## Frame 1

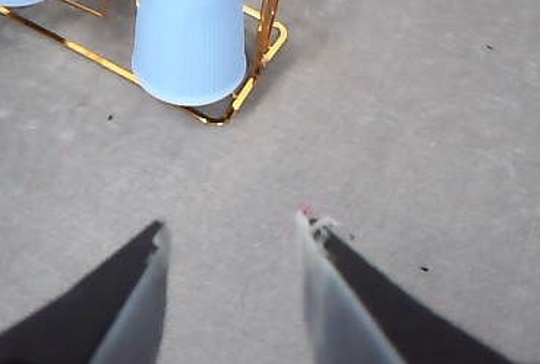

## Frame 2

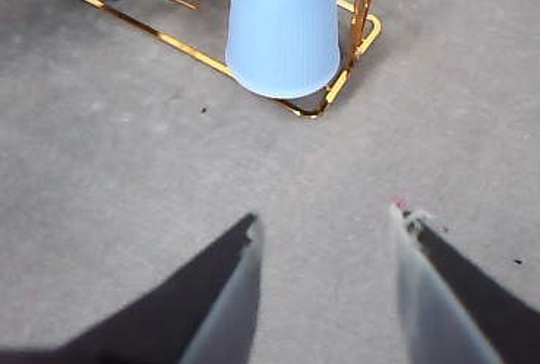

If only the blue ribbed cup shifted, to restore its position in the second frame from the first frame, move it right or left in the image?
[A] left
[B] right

B

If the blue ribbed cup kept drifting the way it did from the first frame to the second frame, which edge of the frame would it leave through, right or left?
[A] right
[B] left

A

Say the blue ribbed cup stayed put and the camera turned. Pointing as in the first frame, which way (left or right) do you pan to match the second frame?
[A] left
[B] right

A

